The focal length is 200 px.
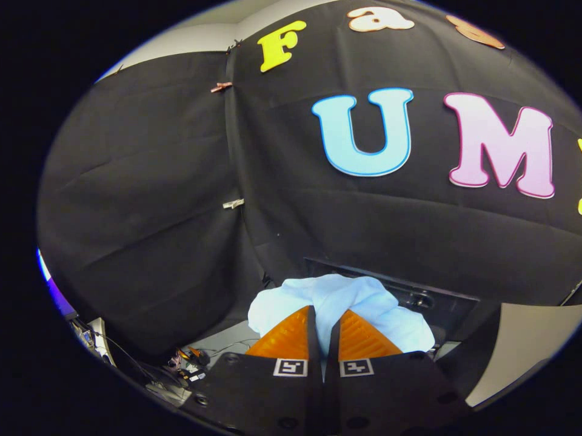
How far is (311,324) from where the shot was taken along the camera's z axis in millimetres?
107

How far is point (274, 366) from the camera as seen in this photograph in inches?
2.36

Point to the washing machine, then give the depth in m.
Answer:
(444,303), 0.230 m

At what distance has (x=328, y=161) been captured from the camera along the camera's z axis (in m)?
0.638

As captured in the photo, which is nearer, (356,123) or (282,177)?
(356,123)

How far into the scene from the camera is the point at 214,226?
0.910m

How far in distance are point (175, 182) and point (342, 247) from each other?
77.4cm

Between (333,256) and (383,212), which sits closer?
(383,212)

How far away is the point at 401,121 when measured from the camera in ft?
1.382

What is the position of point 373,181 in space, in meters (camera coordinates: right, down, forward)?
(0.246, -0.130, 0.561)

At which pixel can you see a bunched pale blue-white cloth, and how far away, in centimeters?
[339, 308], 12.5 centimeters

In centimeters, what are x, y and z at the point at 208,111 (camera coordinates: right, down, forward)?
(-43.6, -59.7, 78.9)

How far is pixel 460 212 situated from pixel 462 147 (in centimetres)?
21.3

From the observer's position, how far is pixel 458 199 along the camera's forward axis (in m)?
0.396

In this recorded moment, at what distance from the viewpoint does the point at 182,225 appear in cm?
80.2

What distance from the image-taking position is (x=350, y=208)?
25.90 inches

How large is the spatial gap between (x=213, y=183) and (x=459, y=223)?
97.4 cm

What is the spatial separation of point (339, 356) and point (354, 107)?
0.643 meters
